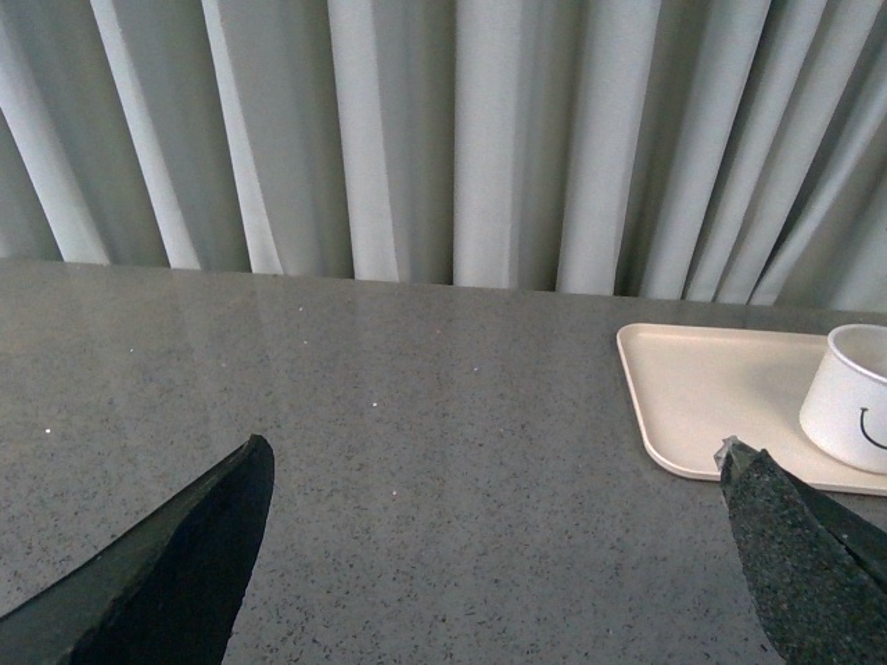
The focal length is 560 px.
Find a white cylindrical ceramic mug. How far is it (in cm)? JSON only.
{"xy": [846, 405], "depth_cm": 41.0}
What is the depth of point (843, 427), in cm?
41.6
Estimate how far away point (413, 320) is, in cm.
62.8
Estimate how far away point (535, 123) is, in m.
0.60
